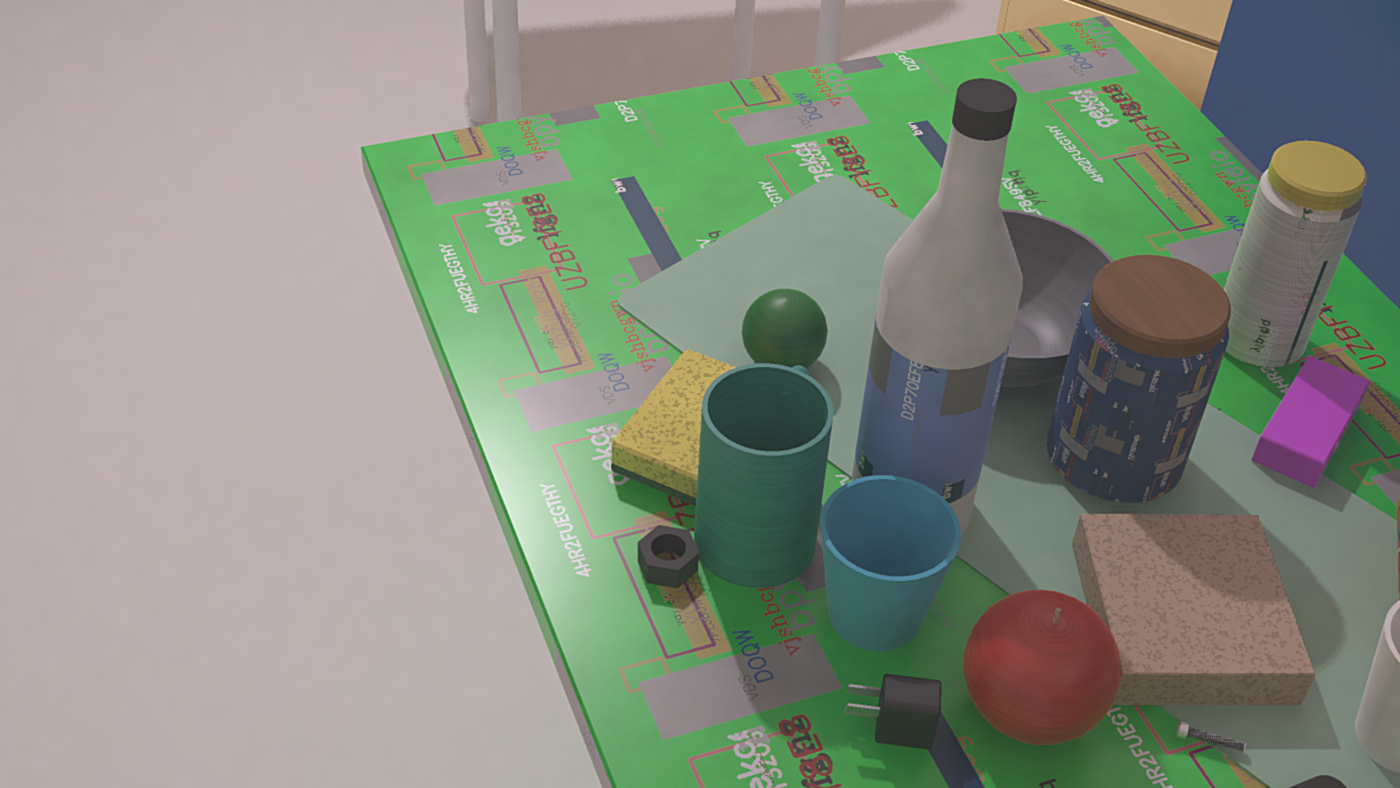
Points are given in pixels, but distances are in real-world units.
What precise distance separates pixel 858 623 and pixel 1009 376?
21.9cm

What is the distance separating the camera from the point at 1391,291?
1430mm

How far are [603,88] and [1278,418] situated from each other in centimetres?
155.6

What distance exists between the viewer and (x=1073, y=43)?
1.448 metres

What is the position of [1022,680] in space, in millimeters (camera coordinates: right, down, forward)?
(168, 149, 879)

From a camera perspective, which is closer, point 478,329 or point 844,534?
point 844,534

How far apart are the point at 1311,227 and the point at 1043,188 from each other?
0.868ft

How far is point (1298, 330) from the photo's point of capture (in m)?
1.129

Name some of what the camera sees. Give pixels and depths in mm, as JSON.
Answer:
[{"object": "jar", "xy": [1291, 250], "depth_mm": 1083}, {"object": "block", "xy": [1310, 421], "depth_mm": 1084}]

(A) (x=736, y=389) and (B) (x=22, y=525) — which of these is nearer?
(A) (x=736, y=389)

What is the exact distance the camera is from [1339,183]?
106.0cm

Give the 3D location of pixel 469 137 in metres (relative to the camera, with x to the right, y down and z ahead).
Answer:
(-0.179, -0.199, 1.313)

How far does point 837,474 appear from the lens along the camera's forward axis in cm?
106.8

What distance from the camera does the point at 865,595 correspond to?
924 millimetres

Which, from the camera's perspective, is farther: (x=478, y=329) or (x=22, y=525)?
(x=22, y=525)

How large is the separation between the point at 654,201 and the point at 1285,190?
1.473 ft

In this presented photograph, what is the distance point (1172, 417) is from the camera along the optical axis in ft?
3.282

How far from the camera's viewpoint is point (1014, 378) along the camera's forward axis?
1081 mm
